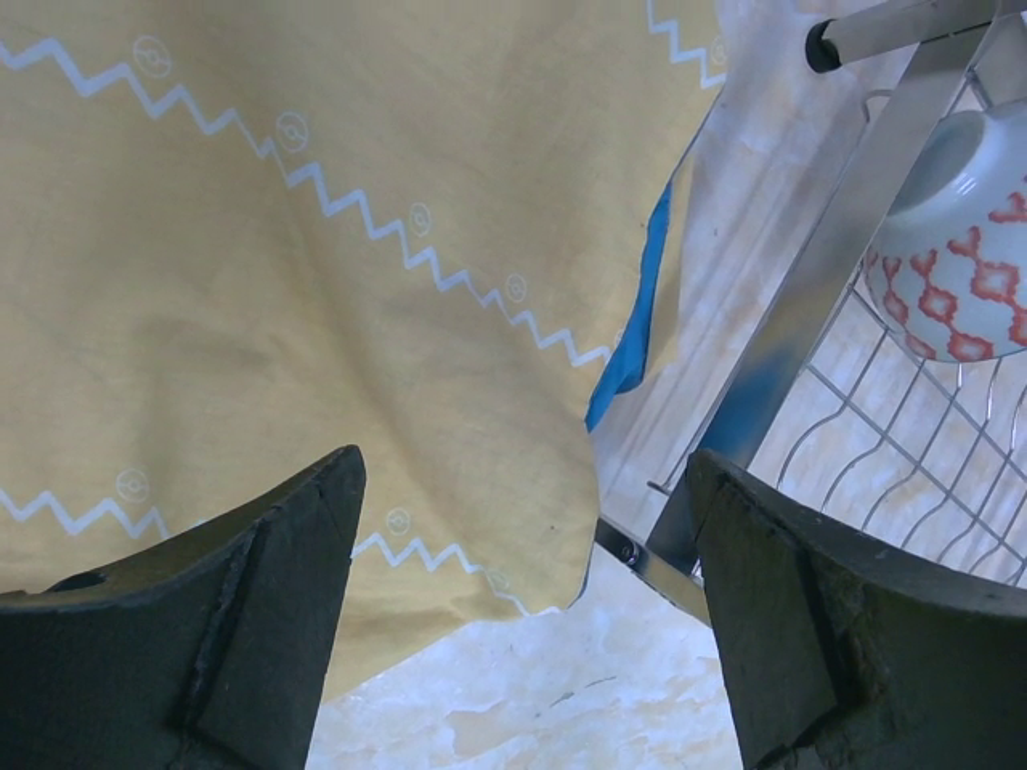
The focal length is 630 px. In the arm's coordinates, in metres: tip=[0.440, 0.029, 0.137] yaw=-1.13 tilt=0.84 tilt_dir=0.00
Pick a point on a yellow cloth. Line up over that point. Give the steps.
Yellow cloth: pixel (308, 225)
Spot straight below the gripper: (436, 416)
Gap right in the picture ~ -0.039 m
Gap up in the picture ~ 0.064 m
Picture right, in the arm's axes = (cos(yaw), sin(yaw)) = (cos(-1.13), sin(-1.13)) = (0.427, -0.904)
Picture up, in the arm's axes = (-sin(yaw), cos(yaw)) = (0.904, 0.427)
Move = gap right * picture right + gap up * picture up = -0.039 * (0.427, -0.904) + 0.064 * (0.904, 0.427) = (0.041, 0.063) m
Goal = tip + move = (0.440, 0.029) + (0.041, 0.063) = (0.481, 0.092) m
Length of the move = sqrt(0.041**2 + 0.063**2) = 0.075 m
Already lined up (within 0.02 m)? 0.075 >= 0.02, so no
